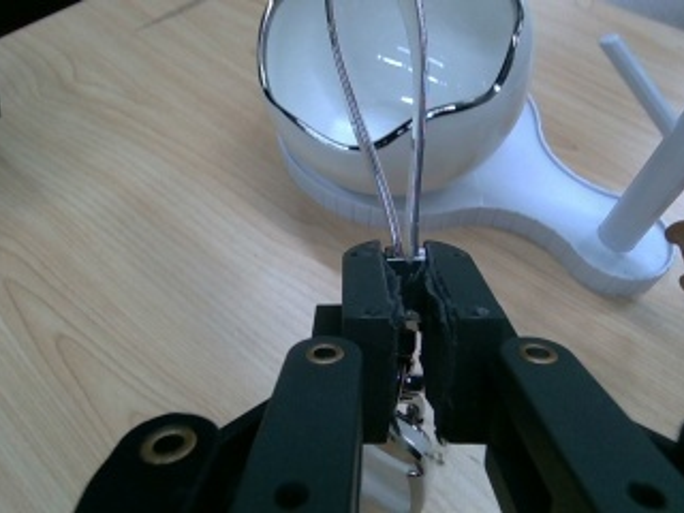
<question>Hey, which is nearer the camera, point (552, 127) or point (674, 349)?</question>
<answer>Point (674, 349)</answer>
